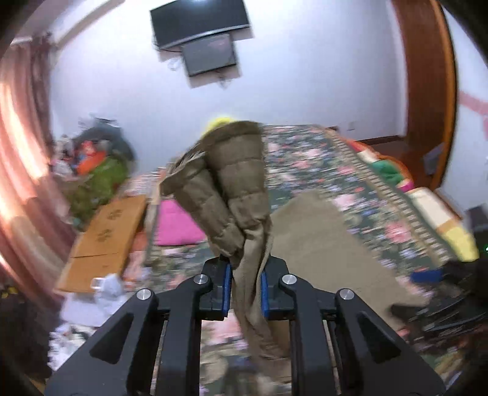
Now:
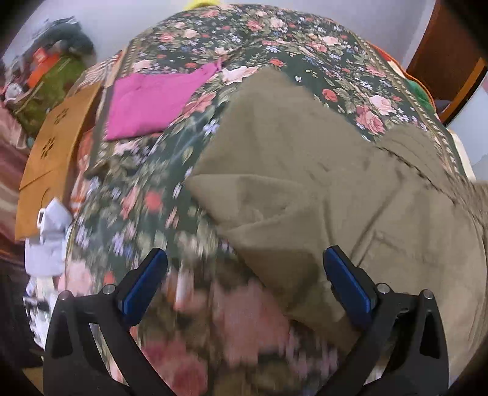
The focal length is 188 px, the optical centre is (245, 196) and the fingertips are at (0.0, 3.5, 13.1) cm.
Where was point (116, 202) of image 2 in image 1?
[166, 282]
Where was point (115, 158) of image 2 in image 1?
[164, 257]
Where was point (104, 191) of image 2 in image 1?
[157, 276]
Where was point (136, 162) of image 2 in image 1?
[180, 261]
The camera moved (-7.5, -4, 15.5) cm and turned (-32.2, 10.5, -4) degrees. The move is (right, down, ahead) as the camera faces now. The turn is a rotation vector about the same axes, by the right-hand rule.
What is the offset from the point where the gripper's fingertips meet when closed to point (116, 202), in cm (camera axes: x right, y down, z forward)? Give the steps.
Same point in image 1: (166, 282)
Lens distortion: too large to triangulate
Depth ~ 21.8 cm
Right of the camera ~ -18.1 cm
Down from the camera ~ 0.9 cm
Offset = (right, down, depth) - fingertips = (-18.1, 0.9, 21.8) - (0.0, 3.5, 13.1) = (-18.1, -2.6, 8.7) cm
Would closing now pinch that exact spot? no
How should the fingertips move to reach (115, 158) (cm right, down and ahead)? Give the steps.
Same point in image 1: (164, 257)
Lens distortion: too large to triangulate
Depth ~ 22.8 cm
Right of the camera ~ -19.5 cm
Down from the camera ~ -5.7 cm
Offset = (right, down, depth) - fingertips = (-19.5, -5.7, 22.8) - (0.0, 3.5, 13.1) = (-19.5, -9.2, 9.7) cm
Would closing now pinch that exact spot? no
